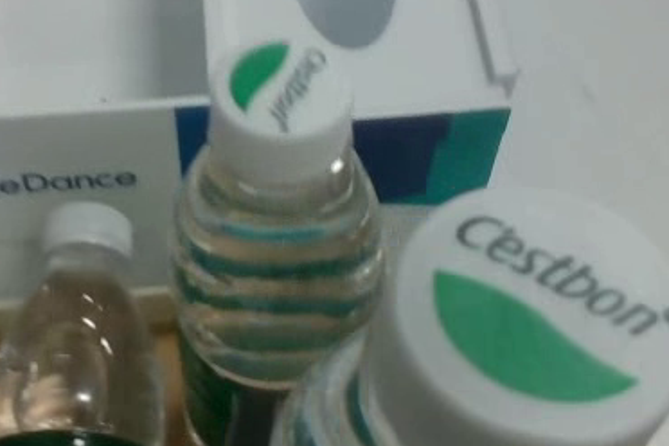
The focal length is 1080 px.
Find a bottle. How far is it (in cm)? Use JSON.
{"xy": [279, 259], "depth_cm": 27.7}
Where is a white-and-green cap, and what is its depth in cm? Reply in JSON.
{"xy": [283, 98], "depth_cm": 25.8}
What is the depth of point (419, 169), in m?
0.40
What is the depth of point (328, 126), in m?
0.26
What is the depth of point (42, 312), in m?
0.36
